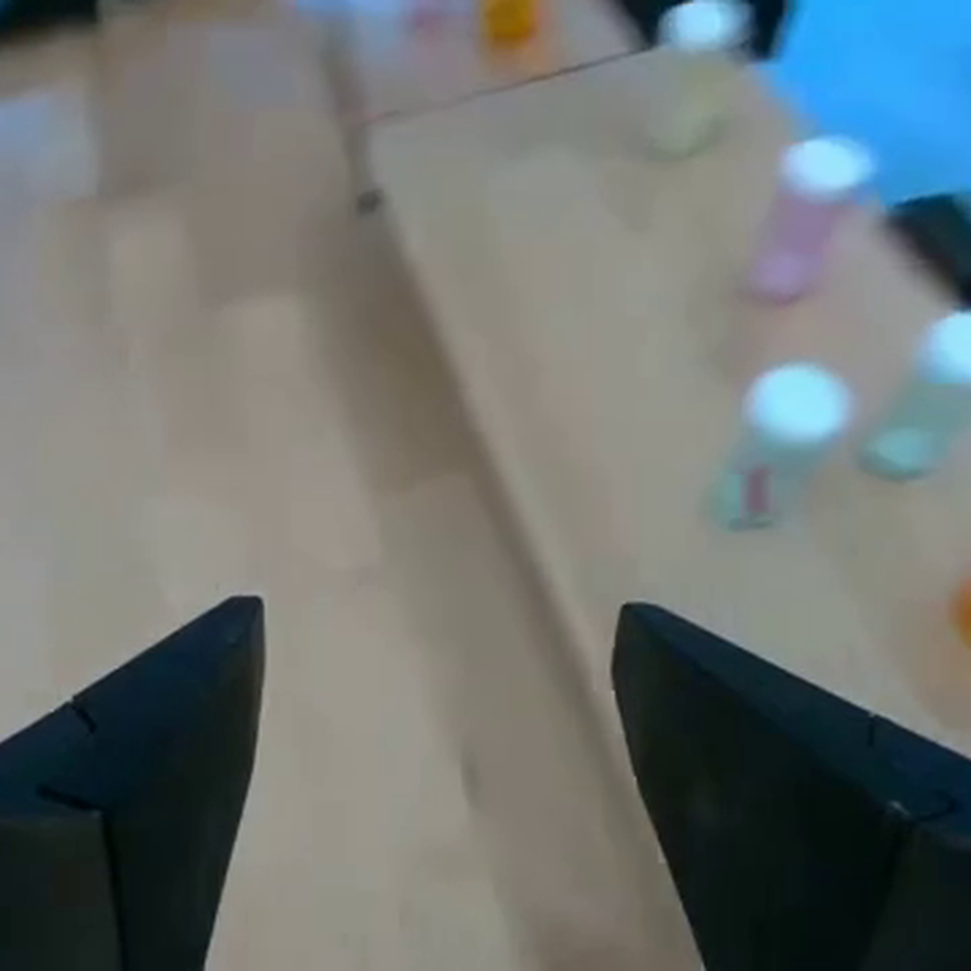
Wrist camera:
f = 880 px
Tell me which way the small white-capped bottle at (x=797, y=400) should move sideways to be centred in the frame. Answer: left
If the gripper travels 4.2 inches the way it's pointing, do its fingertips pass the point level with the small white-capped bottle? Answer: No
